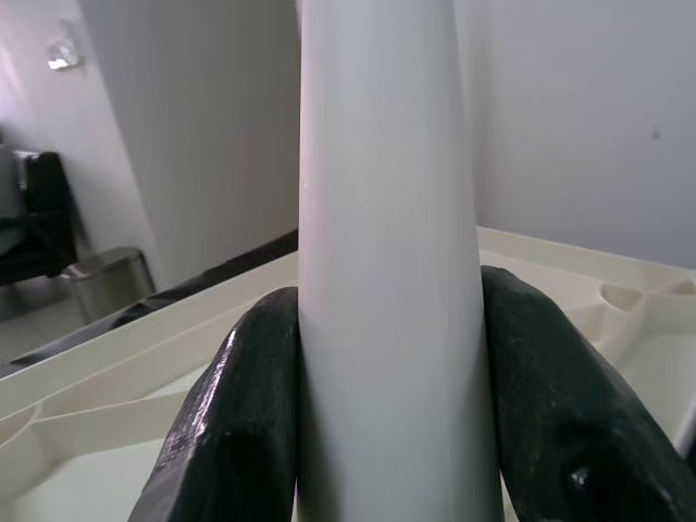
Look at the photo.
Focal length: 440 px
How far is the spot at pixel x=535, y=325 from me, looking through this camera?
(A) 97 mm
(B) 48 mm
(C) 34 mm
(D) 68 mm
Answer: (D) 68 mm
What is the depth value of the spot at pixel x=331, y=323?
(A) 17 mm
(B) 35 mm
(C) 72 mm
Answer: (C) 72 mm
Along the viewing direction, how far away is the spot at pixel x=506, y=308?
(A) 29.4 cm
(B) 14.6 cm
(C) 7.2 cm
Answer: (C) 7.2 cm
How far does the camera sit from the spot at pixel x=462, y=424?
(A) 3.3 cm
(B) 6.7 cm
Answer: (B) 6.7 cm
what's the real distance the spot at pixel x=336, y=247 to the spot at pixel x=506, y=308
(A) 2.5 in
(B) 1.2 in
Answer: (B) 1.2 in
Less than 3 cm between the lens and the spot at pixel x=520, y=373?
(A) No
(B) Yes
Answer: (A) No
